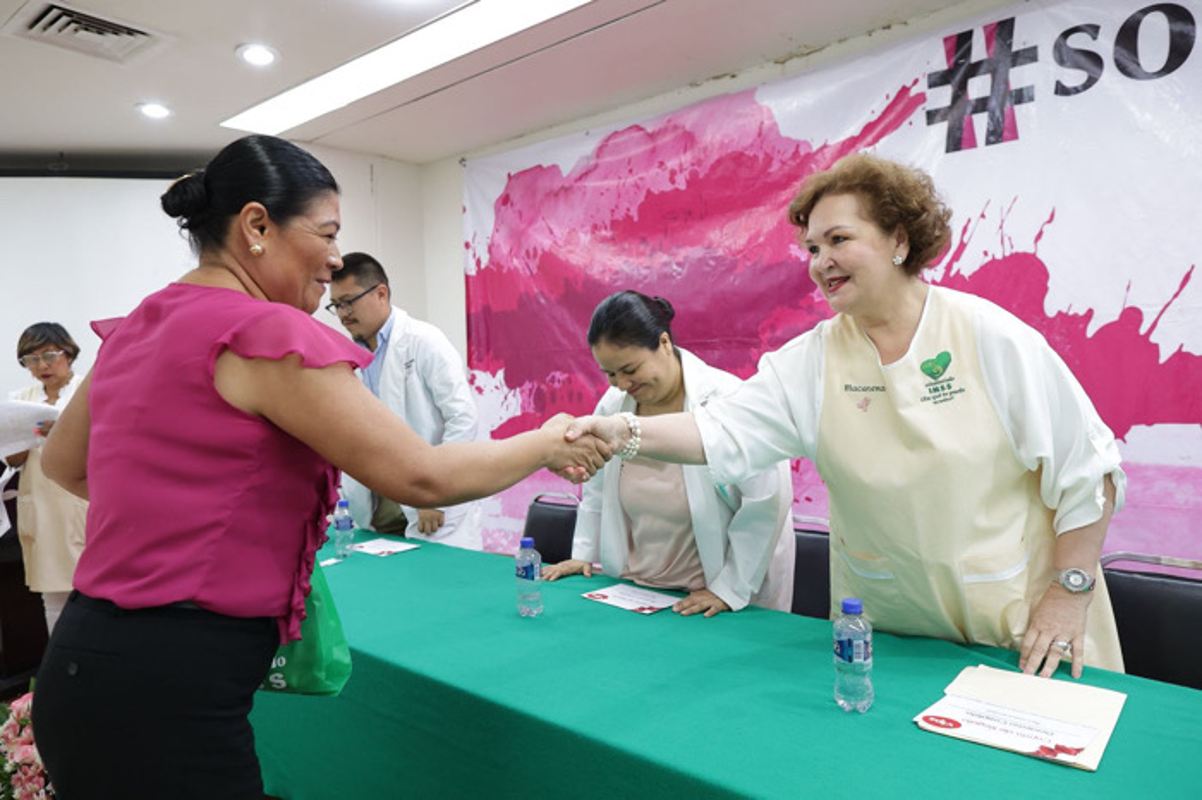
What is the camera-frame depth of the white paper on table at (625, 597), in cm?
191.0
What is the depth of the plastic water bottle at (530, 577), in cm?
180.5
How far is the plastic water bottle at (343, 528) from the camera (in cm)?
260.2
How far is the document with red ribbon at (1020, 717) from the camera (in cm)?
114.9
